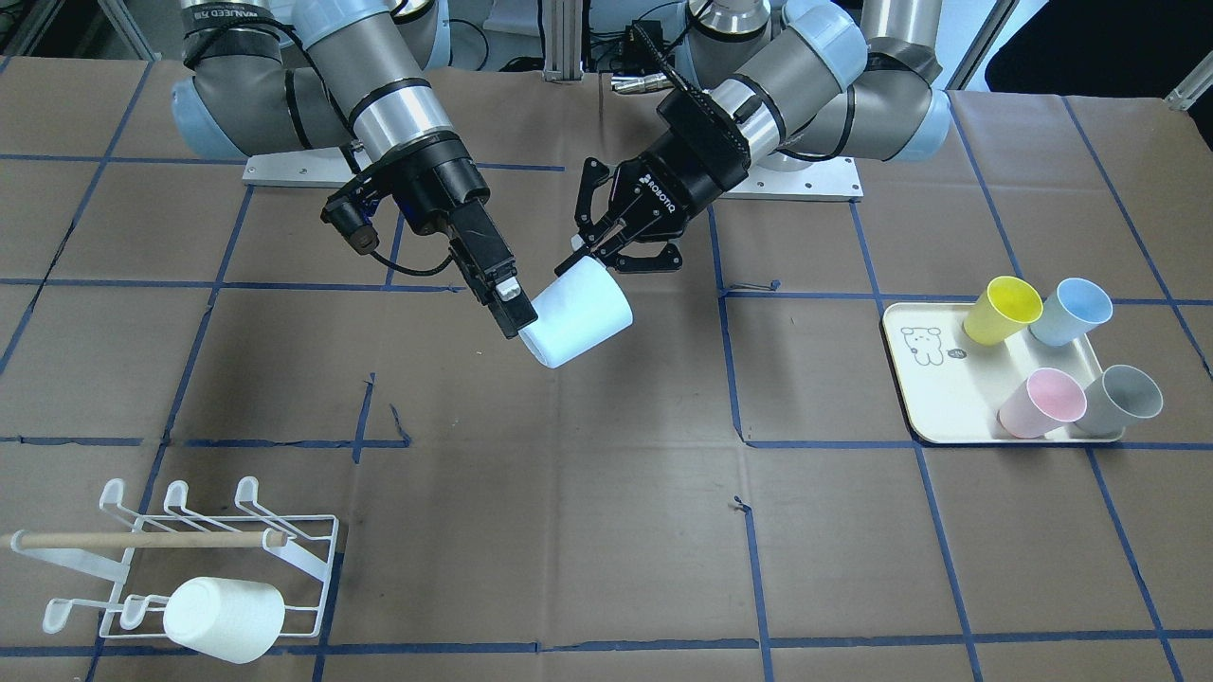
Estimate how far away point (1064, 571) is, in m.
0.804
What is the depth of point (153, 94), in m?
1.140
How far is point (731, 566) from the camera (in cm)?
79.0
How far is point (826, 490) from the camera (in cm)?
84.1
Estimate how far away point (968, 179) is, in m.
1.138
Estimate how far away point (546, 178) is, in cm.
108.4
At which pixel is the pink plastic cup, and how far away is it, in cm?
(1049, 401), 87.6 cm
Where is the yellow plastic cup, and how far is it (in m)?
(1010, 305), 0.938 m
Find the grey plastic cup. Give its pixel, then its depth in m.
(1125, 393), 0.876 m
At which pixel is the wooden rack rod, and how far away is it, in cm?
(263, 537), 60.8 cm
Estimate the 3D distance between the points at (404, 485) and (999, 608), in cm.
72.9
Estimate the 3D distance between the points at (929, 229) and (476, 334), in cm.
73.6
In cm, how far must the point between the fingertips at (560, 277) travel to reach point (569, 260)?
1.9
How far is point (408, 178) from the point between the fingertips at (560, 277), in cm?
15.2
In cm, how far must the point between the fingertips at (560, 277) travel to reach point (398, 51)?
22.7
